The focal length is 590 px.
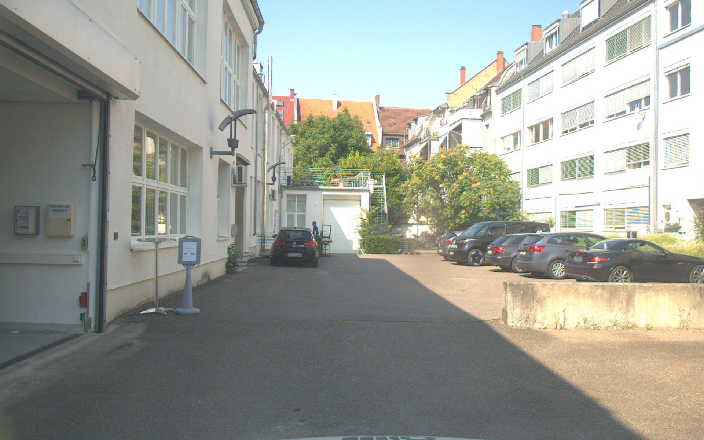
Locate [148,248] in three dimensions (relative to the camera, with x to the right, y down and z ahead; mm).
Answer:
(-3550, 508, 10037)

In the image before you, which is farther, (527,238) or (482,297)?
(527,238)

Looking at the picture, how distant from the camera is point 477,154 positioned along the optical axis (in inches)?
1793

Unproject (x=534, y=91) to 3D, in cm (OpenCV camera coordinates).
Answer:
(1295, -877, 4355)

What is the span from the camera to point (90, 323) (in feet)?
26.9

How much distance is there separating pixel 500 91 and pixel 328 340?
147 ft

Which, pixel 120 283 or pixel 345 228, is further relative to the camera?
pixel 345 228

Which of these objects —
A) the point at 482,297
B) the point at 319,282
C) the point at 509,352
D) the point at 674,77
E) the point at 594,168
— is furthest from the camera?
the point at 594,168

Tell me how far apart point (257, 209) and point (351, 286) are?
14703mm

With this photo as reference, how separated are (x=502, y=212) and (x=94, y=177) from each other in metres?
41.0

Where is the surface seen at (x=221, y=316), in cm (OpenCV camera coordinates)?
(-212, 149, 921)

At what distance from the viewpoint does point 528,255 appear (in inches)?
760

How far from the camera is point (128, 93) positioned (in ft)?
27.1

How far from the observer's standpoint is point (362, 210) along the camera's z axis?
37871 mm

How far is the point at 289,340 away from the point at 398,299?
5093 mm

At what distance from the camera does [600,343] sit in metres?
7.84

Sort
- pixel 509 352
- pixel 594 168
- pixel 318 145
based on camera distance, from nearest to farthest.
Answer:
pixel 509 352 < pixel 594 168 < pixel 318 145

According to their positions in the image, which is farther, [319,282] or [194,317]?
[319,282]

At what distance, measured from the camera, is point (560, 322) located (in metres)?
8.93

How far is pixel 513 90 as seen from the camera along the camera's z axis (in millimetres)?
47219

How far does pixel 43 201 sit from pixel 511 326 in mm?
6817

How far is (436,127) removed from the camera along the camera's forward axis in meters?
67.7

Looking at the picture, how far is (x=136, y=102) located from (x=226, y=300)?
3.90m
